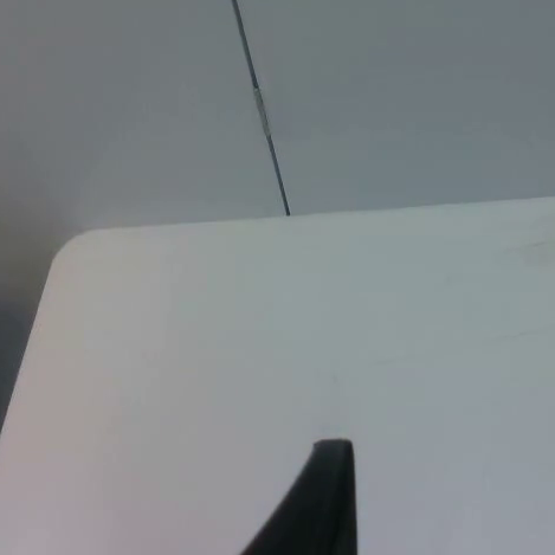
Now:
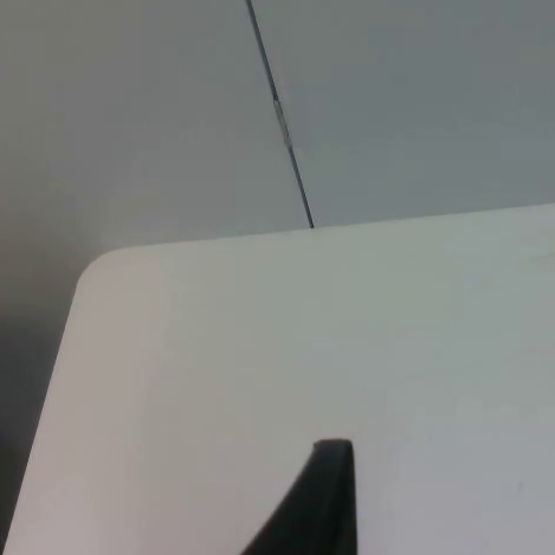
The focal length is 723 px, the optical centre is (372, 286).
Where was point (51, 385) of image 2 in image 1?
[24, 364]
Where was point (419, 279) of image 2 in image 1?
[393, 269]
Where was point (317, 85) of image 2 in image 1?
[298, 75]
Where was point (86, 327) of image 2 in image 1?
[61, 308]
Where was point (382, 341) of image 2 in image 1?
[355, 328]
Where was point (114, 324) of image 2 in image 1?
[88, 306]
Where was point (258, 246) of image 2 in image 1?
[235, 233]
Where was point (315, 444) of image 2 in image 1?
on the gripper
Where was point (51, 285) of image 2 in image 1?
[25, 266]
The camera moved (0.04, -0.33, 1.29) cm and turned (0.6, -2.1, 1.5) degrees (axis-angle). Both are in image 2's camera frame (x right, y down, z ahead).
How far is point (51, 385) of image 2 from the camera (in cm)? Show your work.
Same point in image 1: (24, 364)
Lens distortion: small
Without the rotation = (24, 364) rotated by (-0.6, 2.1, -1.5) degrees = (58, 379)
Shift in x = 58 - 51 = 7 px, too small to triangulate
Estimated depth ≈ 60.1 cm
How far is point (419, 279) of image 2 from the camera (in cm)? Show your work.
Same point in image 1: (393, 269)
Lens distortion: small
Without the rotation = (393, 269) rotated by (-0.6, 2.1, -1.5) degrees = (419, 276)
Shift in y = 276 - 279 = -3 px, too small to triangulate
Estimated depth ≈ 62.7 cm
